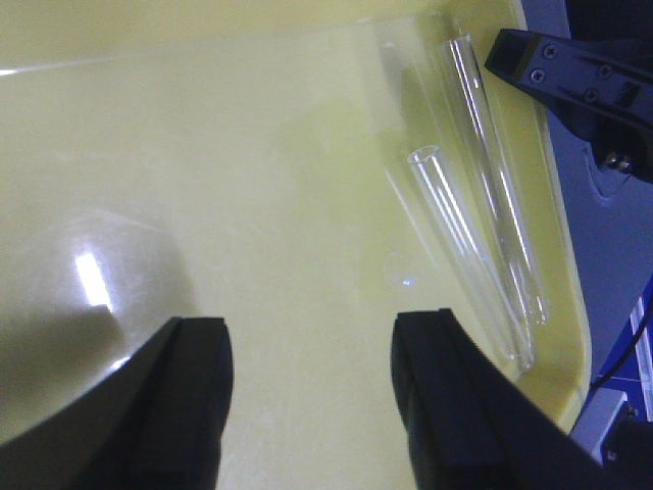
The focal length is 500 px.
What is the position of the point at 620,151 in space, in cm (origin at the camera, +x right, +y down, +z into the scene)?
(14.2, -3.4, 23.7)

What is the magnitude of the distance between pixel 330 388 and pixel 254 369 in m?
0.040

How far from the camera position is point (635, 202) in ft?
1.731

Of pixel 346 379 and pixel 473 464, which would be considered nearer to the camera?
pixel 473 464

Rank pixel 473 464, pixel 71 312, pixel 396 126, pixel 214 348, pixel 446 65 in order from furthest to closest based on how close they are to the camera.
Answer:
pixel 446 65
pixel 396 126
pixel 71 312
pixel 214 348
pixel 473 464

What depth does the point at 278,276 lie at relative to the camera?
194 millimetres

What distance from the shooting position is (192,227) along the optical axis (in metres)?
0.172

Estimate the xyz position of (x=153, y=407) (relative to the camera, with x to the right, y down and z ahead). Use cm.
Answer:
(-2.6, 2.9, 8.1)

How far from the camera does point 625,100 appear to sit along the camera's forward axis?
21.7 centimetres

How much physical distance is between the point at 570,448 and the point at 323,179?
15.4 cm

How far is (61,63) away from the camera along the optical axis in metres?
0.145

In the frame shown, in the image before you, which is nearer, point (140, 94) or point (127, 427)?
point (127, 427)

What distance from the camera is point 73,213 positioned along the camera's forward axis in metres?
0.149

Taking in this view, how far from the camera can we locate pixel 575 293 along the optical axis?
30.2 centimetres

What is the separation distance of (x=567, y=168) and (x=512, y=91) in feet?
0.580

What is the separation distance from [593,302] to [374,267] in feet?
0.965

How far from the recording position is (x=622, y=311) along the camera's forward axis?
1.580 feet

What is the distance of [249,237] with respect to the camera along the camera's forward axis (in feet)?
0.609

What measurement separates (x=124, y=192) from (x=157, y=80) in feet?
0.127

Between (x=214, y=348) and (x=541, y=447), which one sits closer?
(x=541, y=447)

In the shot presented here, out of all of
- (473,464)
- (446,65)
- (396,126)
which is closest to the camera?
(473,464)

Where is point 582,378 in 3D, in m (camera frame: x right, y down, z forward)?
(0.160, 0.093, 0.308)

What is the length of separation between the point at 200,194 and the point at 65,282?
5.0 centimetres
